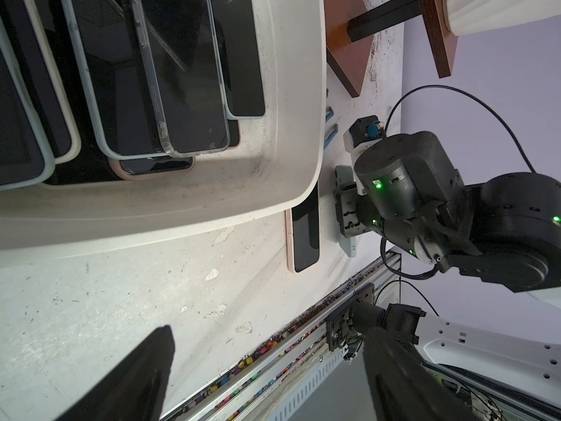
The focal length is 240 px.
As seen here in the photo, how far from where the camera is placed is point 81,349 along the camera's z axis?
198mm

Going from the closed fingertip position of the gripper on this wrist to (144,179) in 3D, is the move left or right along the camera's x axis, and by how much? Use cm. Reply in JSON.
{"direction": "left", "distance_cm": 11.8}

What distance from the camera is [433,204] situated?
0.233 metres

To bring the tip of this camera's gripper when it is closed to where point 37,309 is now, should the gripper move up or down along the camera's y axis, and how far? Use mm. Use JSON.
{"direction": "down", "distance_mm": 23}

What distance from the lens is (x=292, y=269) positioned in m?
0.375

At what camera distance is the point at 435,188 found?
22.4cm

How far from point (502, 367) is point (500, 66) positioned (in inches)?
22.82

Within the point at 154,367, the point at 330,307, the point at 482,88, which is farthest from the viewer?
the point at 482,88

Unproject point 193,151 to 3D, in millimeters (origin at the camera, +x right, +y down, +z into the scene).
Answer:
(-81, -51, 216)

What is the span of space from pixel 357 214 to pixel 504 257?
172mm

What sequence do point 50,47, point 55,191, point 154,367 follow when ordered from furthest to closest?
point 55,191 > point 50,47 > point 154,367

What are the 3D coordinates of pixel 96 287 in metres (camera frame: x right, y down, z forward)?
(-0.161, 0.063, 0.202)

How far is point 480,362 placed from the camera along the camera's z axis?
0.350 meters

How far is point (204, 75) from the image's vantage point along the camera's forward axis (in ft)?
0.739

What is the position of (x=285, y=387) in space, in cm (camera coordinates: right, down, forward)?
(0.9, 27.6, 39.8)

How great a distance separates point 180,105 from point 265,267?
226 millimetres

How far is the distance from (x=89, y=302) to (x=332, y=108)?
1.412ft

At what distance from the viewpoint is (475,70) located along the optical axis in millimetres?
573

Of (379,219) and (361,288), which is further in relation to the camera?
(361,288)

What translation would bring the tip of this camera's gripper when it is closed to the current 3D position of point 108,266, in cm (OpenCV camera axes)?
(-15.1, -0.2, 11.1)

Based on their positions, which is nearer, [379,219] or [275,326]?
[379,219]

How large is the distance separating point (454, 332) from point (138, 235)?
47.5 centimetres

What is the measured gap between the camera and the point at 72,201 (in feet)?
0.593

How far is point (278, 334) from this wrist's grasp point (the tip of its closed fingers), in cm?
32.3

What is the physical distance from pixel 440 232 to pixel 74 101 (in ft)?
1.082

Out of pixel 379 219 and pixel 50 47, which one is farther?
pixel 379 219

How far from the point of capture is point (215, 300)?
0.289 m
